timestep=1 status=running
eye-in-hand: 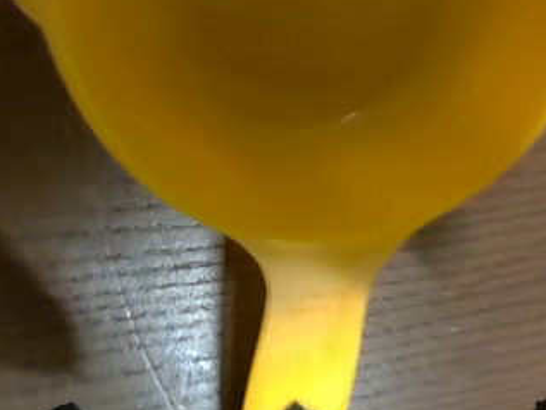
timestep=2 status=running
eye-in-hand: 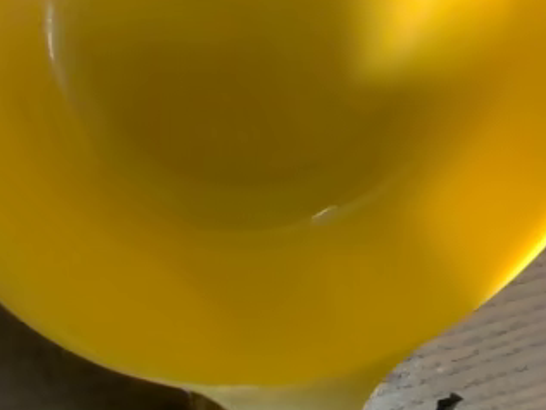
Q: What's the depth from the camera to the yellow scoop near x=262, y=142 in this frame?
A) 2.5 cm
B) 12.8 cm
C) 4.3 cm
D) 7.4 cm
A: D) 7.4 cm
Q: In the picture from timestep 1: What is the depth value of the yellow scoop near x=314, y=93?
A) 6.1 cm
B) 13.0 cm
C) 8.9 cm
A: C) 8.9 cm
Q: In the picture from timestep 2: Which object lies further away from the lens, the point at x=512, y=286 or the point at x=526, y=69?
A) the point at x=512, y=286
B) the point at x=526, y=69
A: A) the point at x=512, y=286
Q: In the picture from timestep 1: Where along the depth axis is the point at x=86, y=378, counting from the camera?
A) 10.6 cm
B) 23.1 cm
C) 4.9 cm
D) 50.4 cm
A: A) 10.6 cm
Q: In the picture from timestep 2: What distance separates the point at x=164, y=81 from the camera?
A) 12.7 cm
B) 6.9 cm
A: B) 6.9 cm
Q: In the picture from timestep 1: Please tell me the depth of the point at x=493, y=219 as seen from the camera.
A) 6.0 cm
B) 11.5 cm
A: B) 11.5 cm
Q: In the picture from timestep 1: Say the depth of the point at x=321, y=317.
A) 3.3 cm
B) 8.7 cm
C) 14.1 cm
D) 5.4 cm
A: B) 8.7 cm
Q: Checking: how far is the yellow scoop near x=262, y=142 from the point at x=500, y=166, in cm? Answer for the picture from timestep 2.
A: 3.0 cm.
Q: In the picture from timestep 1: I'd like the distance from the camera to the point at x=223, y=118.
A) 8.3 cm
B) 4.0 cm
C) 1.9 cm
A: A) 8.3 cm
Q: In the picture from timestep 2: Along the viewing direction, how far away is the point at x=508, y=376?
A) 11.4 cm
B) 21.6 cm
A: A) 11.4 cm
